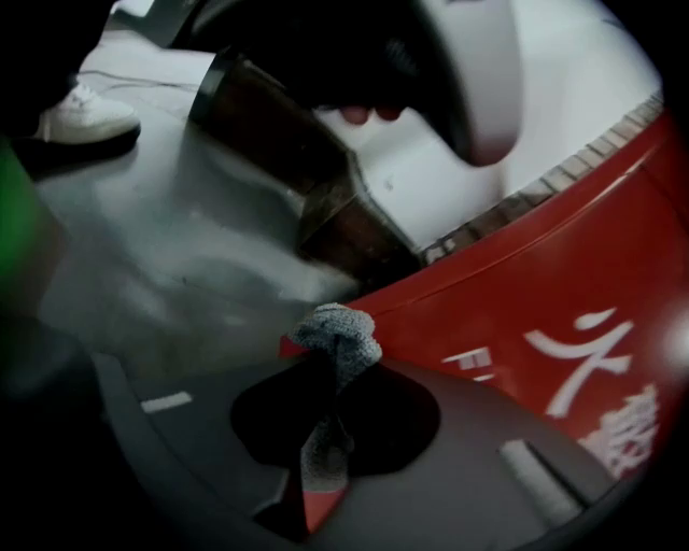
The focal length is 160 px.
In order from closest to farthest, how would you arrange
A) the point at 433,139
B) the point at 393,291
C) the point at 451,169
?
the point at 393,291 < the point at 433,139 < the point at 451,169

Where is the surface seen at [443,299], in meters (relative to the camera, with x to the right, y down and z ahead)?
(0.057, 0.016, 0.082)

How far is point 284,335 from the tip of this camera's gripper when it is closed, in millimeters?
111

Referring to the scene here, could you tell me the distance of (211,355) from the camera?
0.125m

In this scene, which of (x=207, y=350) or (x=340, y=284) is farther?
(x=340, y=284)

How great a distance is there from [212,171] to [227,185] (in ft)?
0.139

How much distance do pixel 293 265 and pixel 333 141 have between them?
0.952 feet

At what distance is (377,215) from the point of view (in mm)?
238

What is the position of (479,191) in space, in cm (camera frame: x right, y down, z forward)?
(23.9, -13.9, 21.4)

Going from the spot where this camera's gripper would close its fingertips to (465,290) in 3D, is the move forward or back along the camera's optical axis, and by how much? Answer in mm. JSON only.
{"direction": "back", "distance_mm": 32}

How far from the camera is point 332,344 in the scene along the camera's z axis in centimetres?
10.0

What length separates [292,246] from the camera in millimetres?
283

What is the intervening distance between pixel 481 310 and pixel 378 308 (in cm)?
6.5

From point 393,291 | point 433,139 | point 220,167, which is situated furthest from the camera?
point 220,167

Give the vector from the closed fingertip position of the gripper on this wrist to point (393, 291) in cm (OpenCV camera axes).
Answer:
(4.3, -3.9, 0.3)

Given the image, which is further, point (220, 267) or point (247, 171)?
point (247, 171)

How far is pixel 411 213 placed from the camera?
25.7cm

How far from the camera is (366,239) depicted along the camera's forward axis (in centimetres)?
27.3

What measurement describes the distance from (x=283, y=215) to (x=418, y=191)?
0.249 meters

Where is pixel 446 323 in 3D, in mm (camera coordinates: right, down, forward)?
(56, 28, 76)

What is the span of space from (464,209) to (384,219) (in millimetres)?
159

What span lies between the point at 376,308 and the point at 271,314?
14.6 cm

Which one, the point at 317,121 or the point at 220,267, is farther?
the point at 317,121

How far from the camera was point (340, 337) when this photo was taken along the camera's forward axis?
0.097 meters

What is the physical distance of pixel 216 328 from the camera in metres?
0.141

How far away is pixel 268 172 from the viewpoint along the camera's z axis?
13.48 inches

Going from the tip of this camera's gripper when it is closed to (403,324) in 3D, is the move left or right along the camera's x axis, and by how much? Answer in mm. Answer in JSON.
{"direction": "right", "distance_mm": 45}
